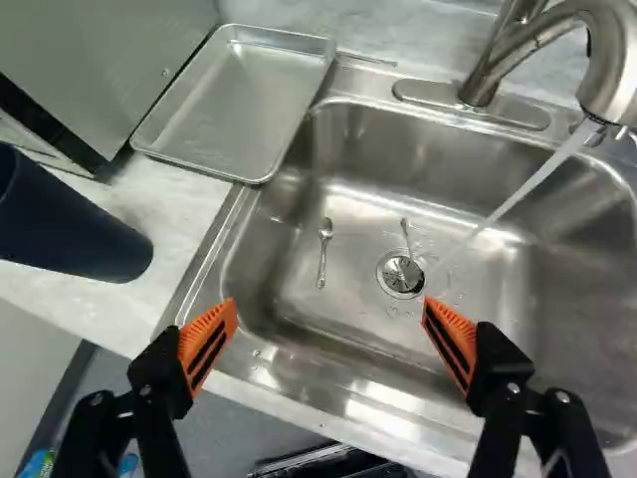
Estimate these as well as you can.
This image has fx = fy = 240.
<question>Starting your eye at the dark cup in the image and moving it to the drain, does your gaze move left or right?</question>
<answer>Right</answer>
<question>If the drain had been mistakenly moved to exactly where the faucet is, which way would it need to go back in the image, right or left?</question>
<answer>Left</answer>
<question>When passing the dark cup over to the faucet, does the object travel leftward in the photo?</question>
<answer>No</answer>
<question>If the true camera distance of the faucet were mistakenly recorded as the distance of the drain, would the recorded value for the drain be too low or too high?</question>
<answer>Too low</answer>
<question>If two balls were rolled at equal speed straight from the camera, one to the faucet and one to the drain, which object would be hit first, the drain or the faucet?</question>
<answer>The faucet</answer>
